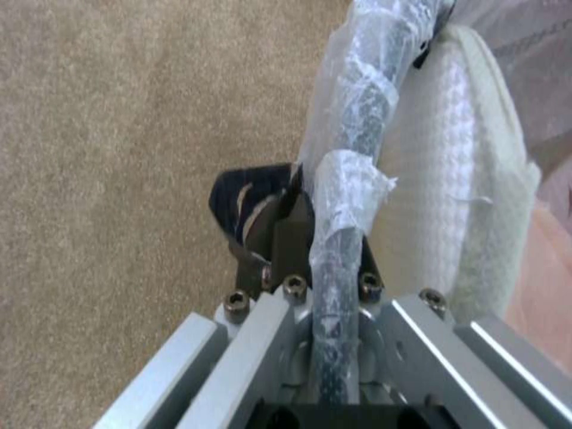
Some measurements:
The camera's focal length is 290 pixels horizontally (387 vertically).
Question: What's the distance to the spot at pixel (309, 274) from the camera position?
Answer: 108 mm

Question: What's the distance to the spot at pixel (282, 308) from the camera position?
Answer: 87 mm

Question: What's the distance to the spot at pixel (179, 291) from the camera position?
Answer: 320 mm

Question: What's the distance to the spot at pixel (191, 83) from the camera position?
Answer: 391 mm

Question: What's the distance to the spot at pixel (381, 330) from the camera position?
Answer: 93 mm

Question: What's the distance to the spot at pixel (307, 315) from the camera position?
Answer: 96 mm

